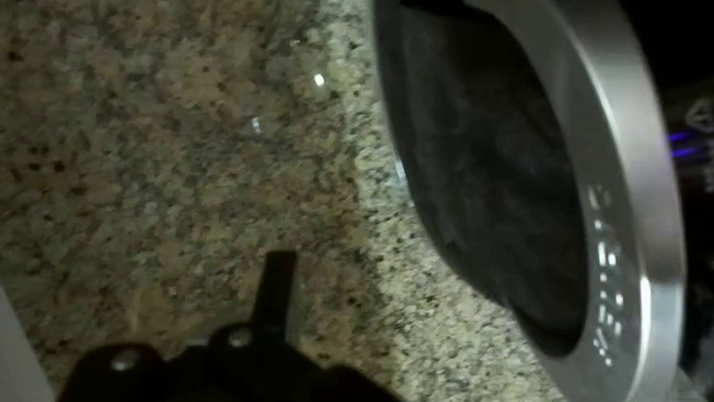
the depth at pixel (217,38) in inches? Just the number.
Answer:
18.3
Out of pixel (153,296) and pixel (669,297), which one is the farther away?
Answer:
pixel (153,296)
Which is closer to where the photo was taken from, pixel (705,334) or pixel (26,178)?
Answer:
pixel (705,334)
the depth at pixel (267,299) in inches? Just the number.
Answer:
5.1
